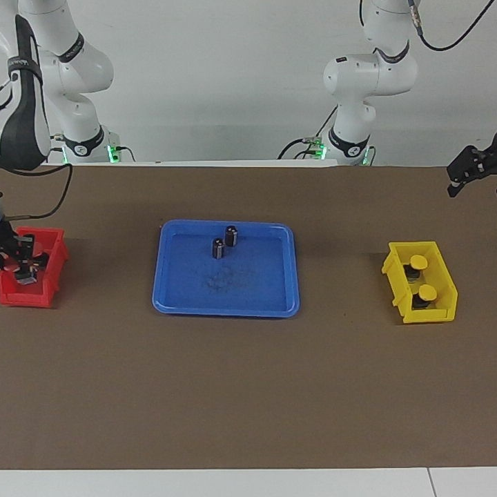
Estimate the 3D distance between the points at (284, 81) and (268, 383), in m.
1.294
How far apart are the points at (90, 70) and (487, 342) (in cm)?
114.9
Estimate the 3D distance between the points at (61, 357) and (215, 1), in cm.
126.9
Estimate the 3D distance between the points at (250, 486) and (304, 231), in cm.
61.0
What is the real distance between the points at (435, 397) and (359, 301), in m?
0.247
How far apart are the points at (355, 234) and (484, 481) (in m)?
0.583
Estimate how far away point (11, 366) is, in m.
0.888
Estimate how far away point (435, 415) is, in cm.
84.4
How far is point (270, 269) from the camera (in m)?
1.040
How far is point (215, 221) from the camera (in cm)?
108.9
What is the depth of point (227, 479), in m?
0.773
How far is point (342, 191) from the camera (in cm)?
119.4
